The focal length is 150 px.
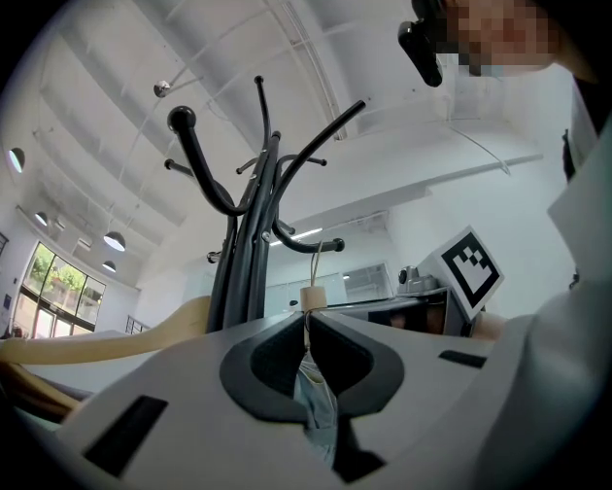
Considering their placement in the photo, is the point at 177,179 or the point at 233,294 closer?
the point at 233,294

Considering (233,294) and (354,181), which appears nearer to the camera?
(233,294)

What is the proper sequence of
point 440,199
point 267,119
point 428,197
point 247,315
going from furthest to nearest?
point 428,197 > point 440,199 > point 267,119 > point 247,315

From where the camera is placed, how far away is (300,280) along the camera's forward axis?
3.093 metres

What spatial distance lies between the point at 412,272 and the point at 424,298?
0.046 metres

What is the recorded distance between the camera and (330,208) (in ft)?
4.096

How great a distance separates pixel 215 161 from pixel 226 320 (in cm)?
291.2

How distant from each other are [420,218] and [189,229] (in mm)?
3922

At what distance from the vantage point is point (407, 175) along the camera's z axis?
106.9 cm

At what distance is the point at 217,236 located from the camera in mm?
1952

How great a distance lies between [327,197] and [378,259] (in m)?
1.948

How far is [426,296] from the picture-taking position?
4.12 inches

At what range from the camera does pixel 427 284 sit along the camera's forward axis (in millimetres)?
110

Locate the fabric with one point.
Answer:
(317, 403)

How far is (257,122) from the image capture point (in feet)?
5.638

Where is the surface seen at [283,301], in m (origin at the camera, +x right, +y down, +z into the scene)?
(-0.501, 1.253, 3.091)

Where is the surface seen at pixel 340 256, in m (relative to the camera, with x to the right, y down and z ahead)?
(0.717, 0.234, 2.999)

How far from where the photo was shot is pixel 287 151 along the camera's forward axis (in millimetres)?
2034

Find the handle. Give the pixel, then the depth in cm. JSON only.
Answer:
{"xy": [313, 298], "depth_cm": 14.3}
